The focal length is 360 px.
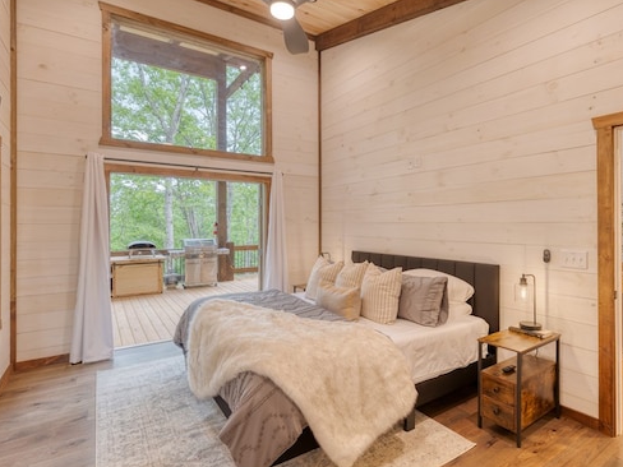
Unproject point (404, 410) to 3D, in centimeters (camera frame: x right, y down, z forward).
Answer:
(58, 110, 219)

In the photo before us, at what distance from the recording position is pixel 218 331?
2.57 metres

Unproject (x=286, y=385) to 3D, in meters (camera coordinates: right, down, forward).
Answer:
(-0.12, 0.79, 1.89)

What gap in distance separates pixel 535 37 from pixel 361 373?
2.80m

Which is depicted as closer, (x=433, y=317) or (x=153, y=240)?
(x=433, y=317)

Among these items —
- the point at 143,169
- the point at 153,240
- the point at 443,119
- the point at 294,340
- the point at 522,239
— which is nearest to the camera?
the point at 294,340

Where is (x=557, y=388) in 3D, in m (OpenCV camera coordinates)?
(1.83, 1.15, 2.51)

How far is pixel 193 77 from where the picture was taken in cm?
473

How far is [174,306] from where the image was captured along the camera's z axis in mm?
6334

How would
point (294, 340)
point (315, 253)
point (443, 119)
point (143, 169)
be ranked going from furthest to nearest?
point (315, 253) > point (143, 169) > point (443, 119) > point (294, 340)

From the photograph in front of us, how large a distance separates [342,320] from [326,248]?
2.53 meters

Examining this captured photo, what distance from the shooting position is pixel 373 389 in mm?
2149

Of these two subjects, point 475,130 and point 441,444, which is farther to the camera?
point 475,130

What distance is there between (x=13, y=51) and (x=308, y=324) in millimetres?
3795

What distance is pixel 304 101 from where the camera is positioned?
5288 mm

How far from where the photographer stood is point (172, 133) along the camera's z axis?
14.9ft

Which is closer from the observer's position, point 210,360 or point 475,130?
point 210,360

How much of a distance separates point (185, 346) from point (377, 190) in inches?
103

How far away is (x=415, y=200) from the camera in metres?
3.77

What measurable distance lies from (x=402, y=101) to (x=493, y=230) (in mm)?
1775

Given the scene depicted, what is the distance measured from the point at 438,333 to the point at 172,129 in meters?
3.77

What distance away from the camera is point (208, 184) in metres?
7.48

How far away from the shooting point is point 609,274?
7.39 ft
